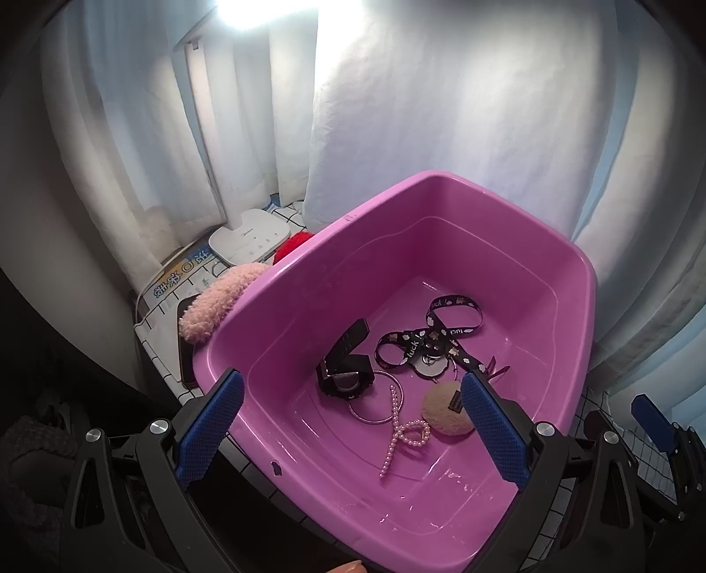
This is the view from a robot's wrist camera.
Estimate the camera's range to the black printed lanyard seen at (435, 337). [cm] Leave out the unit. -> 36.5
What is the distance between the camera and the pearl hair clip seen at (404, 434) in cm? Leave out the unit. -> 29.3
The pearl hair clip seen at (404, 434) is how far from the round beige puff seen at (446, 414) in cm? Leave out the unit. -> 5.8
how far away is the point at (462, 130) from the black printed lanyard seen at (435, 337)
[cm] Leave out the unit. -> 28.7
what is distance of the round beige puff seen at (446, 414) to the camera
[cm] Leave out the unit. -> 27.3
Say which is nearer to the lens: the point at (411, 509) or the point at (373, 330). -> point at (411, 509)
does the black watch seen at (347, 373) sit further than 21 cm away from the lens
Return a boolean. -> true
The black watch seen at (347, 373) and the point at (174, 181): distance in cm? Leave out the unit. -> 42.4
